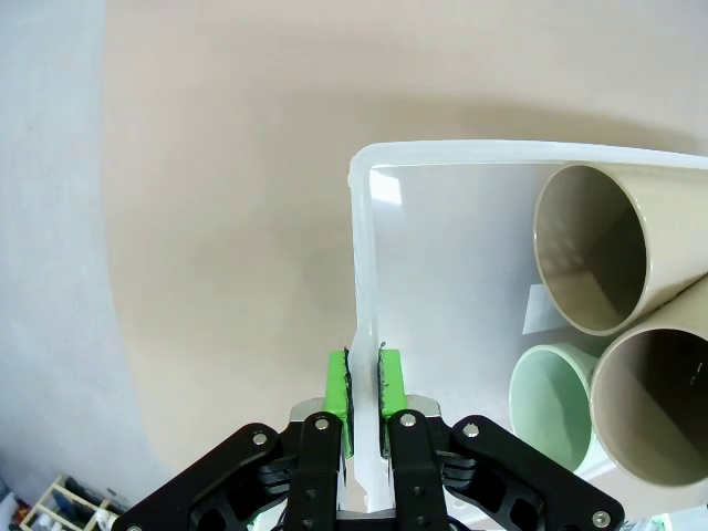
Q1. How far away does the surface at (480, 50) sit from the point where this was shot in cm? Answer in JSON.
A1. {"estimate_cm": 22.1}

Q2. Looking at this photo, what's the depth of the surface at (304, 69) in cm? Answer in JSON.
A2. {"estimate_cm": 24.1}

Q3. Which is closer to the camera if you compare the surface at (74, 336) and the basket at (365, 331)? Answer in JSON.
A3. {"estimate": "basket at (365, 331)"}

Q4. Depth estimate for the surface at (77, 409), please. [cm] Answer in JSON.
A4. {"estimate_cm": 179.6}

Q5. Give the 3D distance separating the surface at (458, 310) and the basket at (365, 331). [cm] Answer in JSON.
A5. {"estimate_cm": 8.6}

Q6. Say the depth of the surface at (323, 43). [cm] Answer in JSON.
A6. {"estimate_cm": 23.3}

